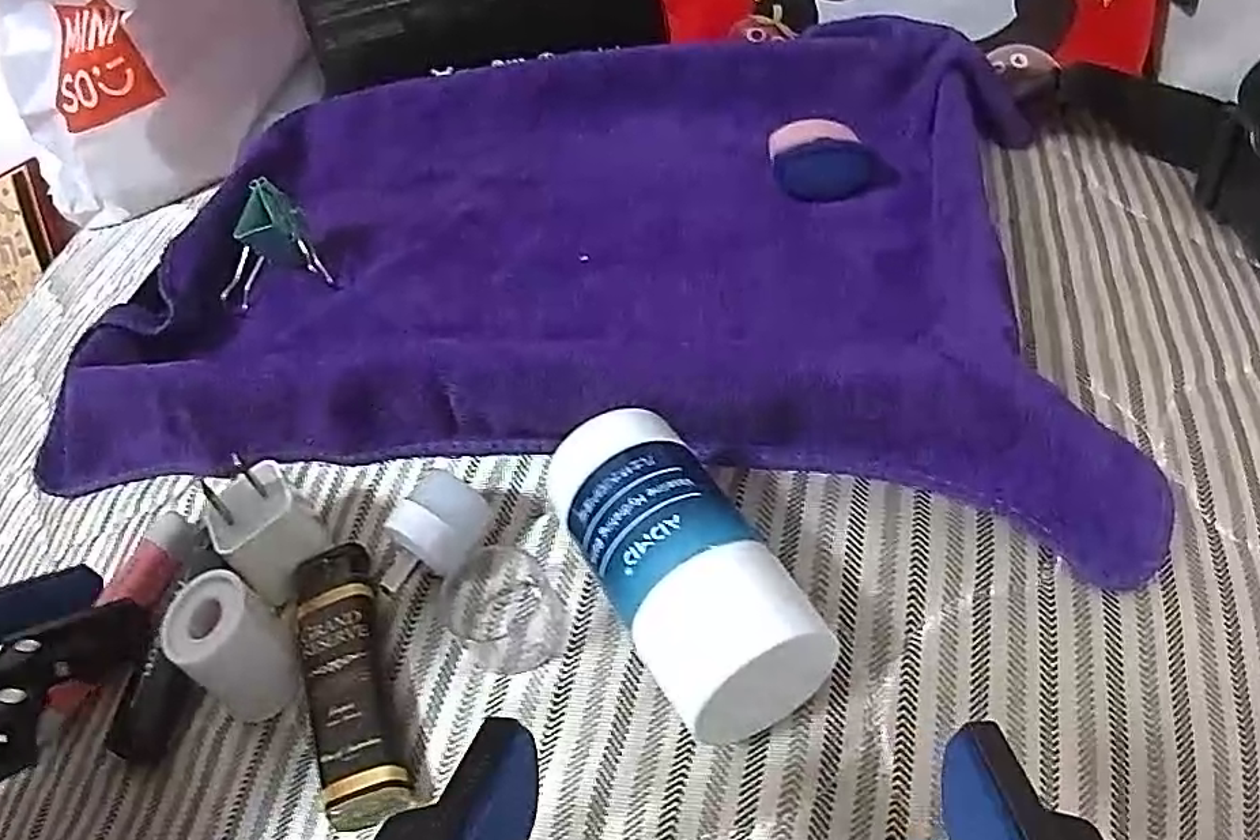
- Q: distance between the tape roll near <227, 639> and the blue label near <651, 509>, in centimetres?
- Around 10.9 centimetres.
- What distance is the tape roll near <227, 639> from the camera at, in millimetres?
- Around 173 millimetres.
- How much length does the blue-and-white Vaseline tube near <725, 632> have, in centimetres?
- Around 8.0 centimetres.
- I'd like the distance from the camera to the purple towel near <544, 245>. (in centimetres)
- Around 29.3 centimetres.
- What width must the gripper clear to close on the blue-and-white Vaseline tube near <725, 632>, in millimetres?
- Around 32 millimetres.
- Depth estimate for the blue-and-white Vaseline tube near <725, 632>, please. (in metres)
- Around 0.159 metres.
